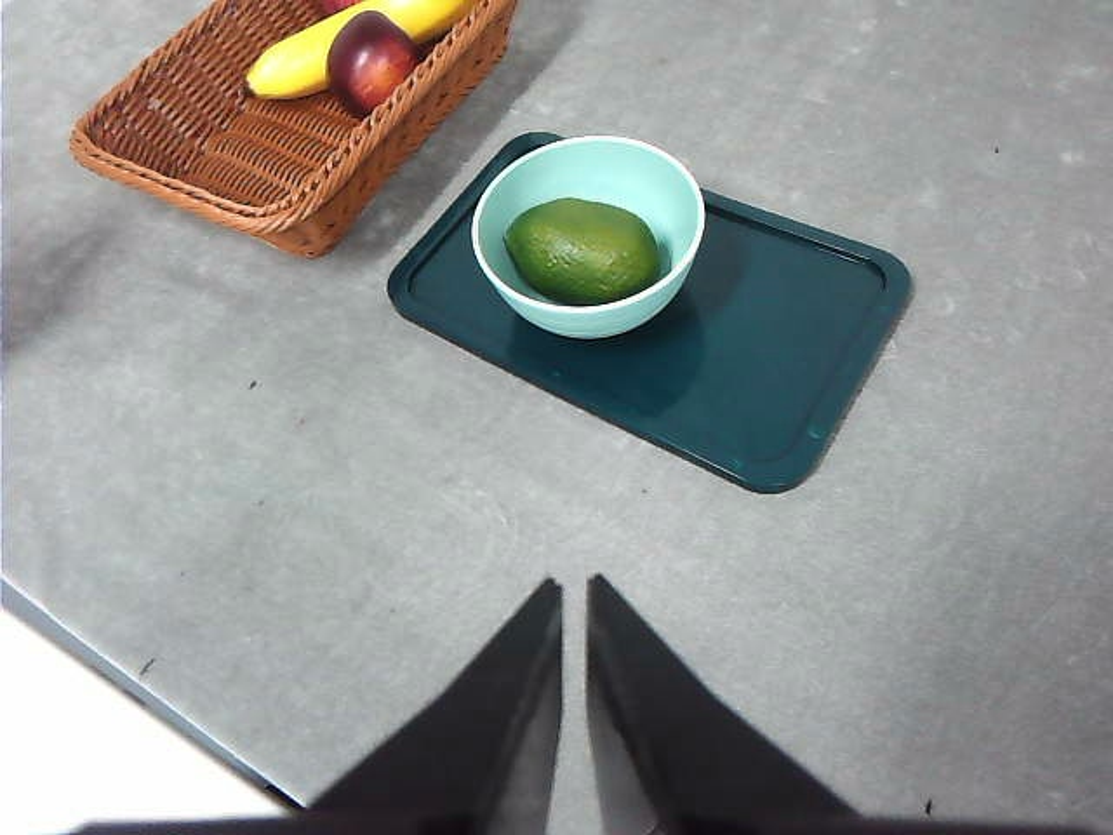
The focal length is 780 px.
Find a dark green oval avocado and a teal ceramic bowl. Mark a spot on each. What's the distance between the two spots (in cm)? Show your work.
Dark green oval avocado: pixel (581, 249), depth ≈ 40.4 cm
Teal ceramic bowl: pixel (670, 183), depth ≈ 41.9 cm
Offset across the image ≈ 6.1 cm
Depth offset = 41.9 - 40.4 = 1.5 cm
Straight-line distance = sqrt(offset across the image^2 + depth offset^2) = sqrt(6.1^2 + 1.5^2) = 6.3 cm
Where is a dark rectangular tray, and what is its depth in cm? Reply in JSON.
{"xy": [793, 355], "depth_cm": 41.4}
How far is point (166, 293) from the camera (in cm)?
49.6
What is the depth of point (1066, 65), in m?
0.501
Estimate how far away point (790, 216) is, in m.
0.466
